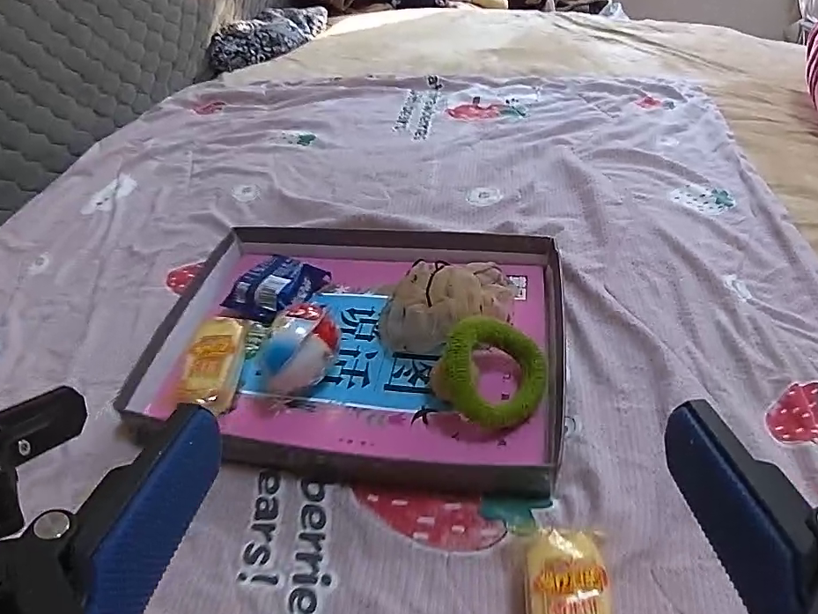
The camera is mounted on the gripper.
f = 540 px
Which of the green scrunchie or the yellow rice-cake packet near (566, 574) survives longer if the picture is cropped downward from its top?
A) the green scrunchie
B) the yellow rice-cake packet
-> B)
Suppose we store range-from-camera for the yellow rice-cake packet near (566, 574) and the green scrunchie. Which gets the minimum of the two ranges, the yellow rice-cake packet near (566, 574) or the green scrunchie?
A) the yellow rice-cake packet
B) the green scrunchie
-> A)
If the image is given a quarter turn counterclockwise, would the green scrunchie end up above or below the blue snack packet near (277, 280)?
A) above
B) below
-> A)
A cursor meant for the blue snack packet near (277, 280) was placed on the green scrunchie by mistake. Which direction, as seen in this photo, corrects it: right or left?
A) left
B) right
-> A)
